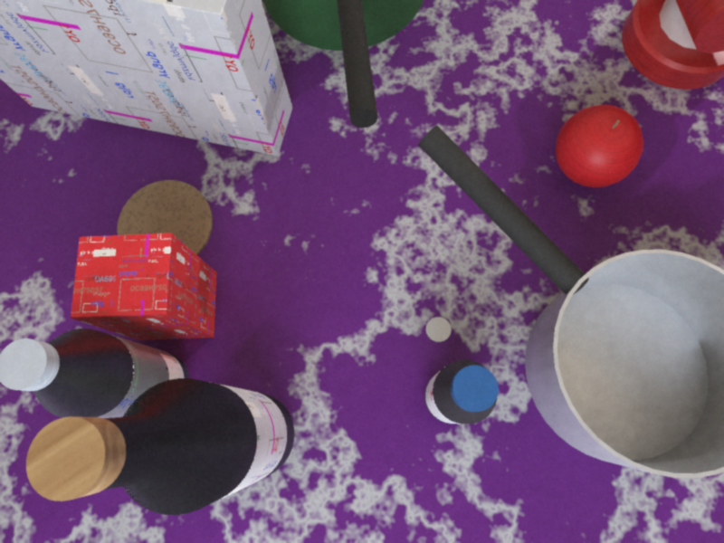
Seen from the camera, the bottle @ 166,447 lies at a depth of 26 cm.
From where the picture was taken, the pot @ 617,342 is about 50 cm away.
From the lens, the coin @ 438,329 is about 51 cm away.
